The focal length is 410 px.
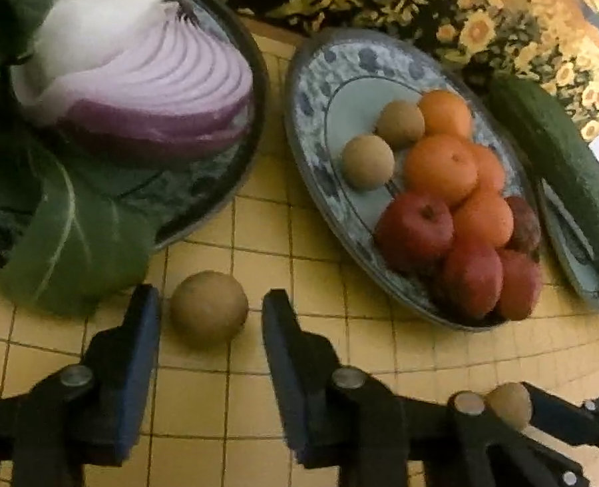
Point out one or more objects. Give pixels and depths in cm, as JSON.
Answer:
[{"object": "blue patterned fruit plate", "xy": [317, 112], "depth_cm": 18.5}, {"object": "halved red onion", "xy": [151, 86], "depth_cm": 9.4}, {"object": "dark plate", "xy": [216, 198], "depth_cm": 13.0}]

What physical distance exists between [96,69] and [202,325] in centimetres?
7.7

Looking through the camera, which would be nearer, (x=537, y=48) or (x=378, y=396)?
(x=378, y=396)

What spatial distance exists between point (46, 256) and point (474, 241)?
15.2 centimetres

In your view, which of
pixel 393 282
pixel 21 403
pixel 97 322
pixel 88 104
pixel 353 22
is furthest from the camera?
pixel 353 22

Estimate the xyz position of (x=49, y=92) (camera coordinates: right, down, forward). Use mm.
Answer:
(-62, -38, 84)

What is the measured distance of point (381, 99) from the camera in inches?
8.60

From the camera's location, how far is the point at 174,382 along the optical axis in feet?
0.397

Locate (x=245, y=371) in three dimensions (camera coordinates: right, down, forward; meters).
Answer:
(-0.017, 0.044, 0.133)

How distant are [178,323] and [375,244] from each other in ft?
0.288

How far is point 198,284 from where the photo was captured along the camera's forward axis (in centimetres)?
11.8

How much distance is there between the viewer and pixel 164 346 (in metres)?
0.124

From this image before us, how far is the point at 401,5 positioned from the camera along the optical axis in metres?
0.214

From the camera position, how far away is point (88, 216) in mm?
92

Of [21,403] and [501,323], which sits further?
[501,323]

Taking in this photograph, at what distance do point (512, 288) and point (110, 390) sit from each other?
15.9 centimetres

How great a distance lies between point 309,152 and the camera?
166mm

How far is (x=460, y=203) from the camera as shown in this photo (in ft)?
0.589
